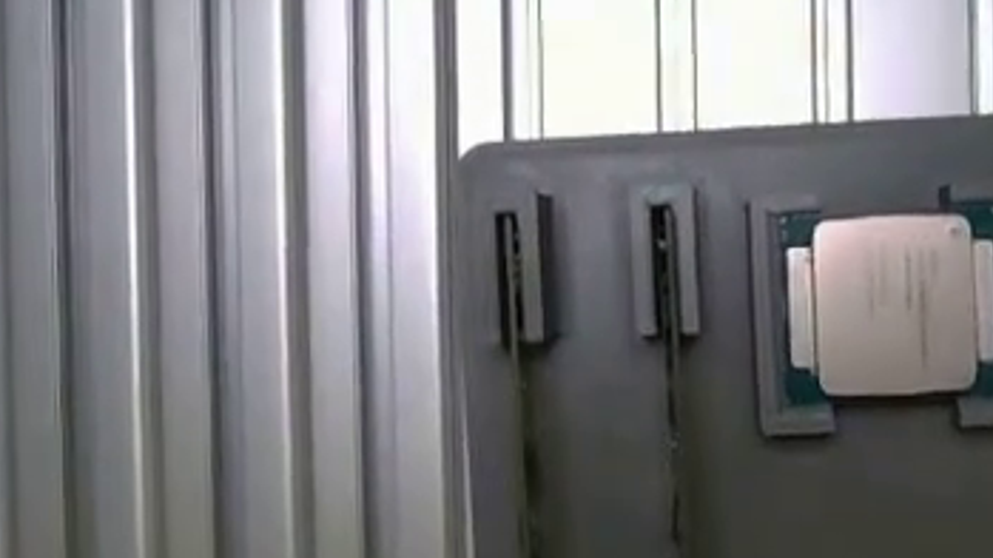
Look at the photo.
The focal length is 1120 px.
Which way would a fan aimed from the ram at the processor chip at (889, 303) push the air, right or left as seen by the camera?
Right.
Trimming one side off the image so that the ram stays in, which side goes, the right or left?
Left.
If the goal is to get the processor chip at (889, 303) farther from the photo's vertical midline, should I tap its right or left side?
Left.
